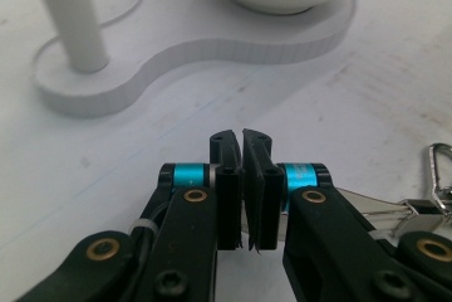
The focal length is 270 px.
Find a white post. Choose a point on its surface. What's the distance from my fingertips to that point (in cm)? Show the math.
Where the fingertips would meet: pixel (236, 169), depth ≈ 11.4 cm
White post: pixel (73, 16), depth ≈ 12.0 cm
Forward = object depth − fingertip depth = 12.0 − 11.4 = 0.6 cm
Right of the fingertips ≈ -7.2 cm
Down from the fingertips ≈ -6.7 cm
Distance = √(forward² + right² + down²) = √(0.6² + (-7.2)² + (-6.7)²) = 9.9 cm
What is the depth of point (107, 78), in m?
0.140
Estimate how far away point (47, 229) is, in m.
0.110
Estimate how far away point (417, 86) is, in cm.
18.1
